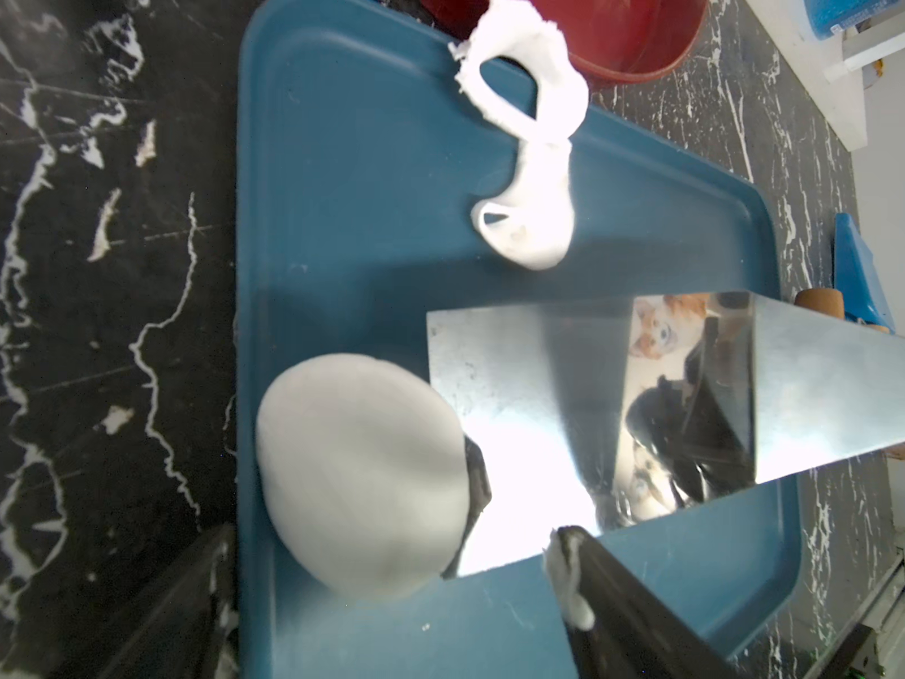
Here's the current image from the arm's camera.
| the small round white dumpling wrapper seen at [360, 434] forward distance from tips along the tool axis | 1.2 cm. |
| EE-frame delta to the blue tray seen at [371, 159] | Left by 1.0 cm, up by 7.8 cm, forward by 8.2 cm. |
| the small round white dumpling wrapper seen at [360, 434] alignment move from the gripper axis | Left by 1.0 cm, up by 2.3 cm. |
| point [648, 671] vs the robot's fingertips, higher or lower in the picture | Lower. |
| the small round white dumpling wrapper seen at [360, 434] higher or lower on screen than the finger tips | Higher. |
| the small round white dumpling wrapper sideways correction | Left by 1.0 cm. |
